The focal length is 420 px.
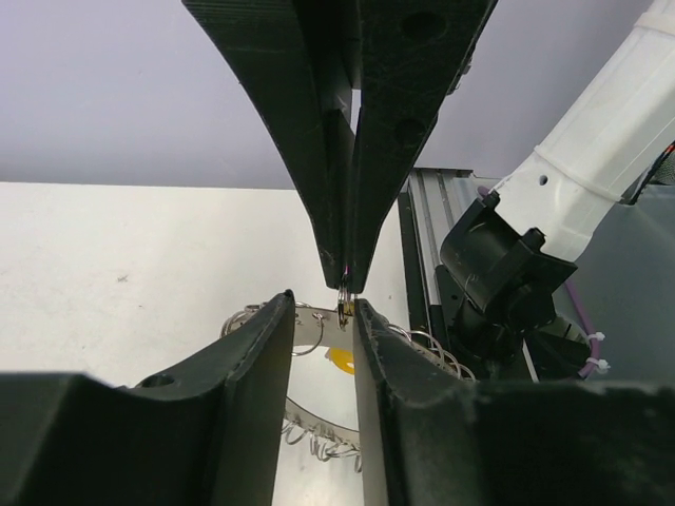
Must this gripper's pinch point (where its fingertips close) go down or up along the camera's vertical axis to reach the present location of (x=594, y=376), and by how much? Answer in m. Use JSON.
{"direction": "down", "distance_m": 0.093}

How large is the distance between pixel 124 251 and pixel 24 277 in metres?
0.107

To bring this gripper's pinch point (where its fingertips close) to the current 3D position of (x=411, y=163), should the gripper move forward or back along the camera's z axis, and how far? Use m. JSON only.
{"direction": "back", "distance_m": 0.036}

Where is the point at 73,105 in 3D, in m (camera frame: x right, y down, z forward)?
(-0.366, -0.212, 0.572)

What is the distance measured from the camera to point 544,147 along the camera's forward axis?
0.284 meters

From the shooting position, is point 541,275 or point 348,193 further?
point 541,275

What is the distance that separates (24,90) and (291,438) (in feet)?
1.921

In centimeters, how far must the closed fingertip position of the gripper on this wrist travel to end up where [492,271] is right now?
18.9

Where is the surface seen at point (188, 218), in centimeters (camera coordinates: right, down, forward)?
(-19.1, -5.1, 53.9)

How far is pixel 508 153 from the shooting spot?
1.946 feet

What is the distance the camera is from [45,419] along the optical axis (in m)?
0.032

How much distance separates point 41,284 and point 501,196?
47.9cm

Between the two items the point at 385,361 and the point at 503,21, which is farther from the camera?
the point at 503,21

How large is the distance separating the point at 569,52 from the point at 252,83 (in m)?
0.542

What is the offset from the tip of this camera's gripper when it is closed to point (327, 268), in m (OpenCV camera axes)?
(0.002, -0.013, 0.006)

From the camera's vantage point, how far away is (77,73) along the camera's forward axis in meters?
0.541

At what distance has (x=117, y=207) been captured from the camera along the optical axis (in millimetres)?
556

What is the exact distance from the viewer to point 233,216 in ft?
1.783

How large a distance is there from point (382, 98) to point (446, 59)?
17 millimetres

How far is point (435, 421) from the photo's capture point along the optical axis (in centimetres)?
3.7

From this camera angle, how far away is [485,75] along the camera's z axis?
1.707 feet

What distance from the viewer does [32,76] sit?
547mm

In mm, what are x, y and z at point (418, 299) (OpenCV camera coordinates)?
(89, 45, 446)

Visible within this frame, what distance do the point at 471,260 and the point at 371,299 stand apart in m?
0.152

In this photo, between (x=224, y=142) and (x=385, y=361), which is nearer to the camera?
(x=385, y=361)

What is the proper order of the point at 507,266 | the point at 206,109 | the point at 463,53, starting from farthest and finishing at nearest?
the point at 206,109, the point at 507,266, the point at 463,53

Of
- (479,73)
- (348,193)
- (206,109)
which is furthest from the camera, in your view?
(206,109)
